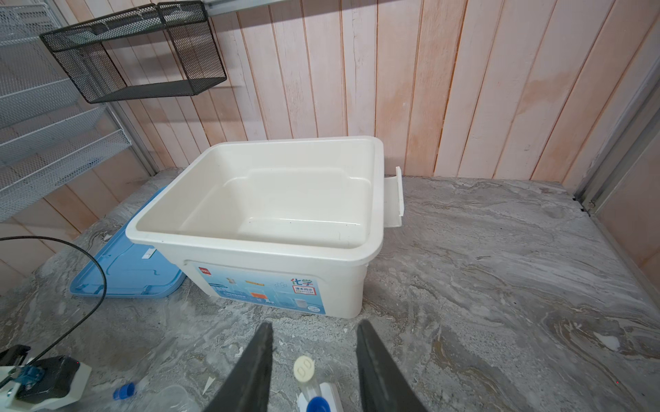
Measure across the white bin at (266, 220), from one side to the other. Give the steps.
Real size ≈ 25.7 cm
Edge pixels: (250, 301), (279, 140)
Size in pixels = √((279 − 250)² + (301 − 140)²) = 164 px
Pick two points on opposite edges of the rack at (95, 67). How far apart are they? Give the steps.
Real size ≈ 33.6 cm
Edge pixels: (69, 77), (213, 37)
Size in pixels = √((213 − 69)² + (77 − 37)²) = 149 px
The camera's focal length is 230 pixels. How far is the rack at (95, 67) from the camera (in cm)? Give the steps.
Depth = focal length × real size ÷ size in pixels = 230 × 33.6 ÷ 149 = 51.9 cm
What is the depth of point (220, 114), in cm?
63.4
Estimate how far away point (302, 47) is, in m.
0.480
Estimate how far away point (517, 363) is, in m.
0.275
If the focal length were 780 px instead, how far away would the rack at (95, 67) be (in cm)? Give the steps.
Depth = focal length × real size ÷ size in pixels = 780 × 33.6 ÷ 149 = 175.9 cm
